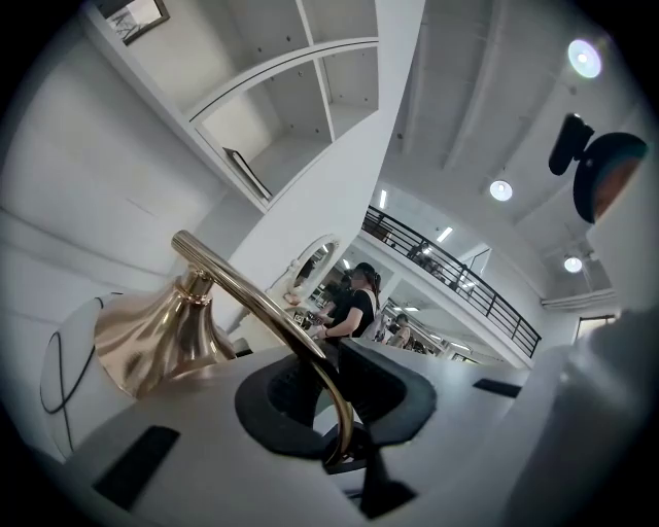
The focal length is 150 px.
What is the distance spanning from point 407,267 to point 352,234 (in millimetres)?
2531

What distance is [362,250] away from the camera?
165.40 inches

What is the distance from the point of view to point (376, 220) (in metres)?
4.74

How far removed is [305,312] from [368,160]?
4.686 feet

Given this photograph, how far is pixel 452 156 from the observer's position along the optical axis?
345.4cm

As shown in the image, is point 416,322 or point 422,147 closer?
point 422,147

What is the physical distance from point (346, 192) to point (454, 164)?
199.32 inches

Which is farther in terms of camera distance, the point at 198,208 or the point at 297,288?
the point at 297,288

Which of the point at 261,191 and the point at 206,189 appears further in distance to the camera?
the point at 206,189

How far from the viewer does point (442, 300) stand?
11.910 ft

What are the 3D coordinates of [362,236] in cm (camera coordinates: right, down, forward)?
(91.4, -75.0, 426.4)

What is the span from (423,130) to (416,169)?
4.205ft

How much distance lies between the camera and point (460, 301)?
3475 millimetres

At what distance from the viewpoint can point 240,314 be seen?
1010 millimetres

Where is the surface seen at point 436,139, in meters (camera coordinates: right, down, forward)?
(3.184, -3.730, 3.399)

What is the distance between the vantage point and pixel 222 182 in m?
0.46

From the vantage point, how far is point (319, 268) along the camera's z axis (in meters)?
1.83

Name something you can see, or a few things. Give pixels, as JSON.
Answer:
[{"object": "brass bell fitting", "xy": [154, 332]}]
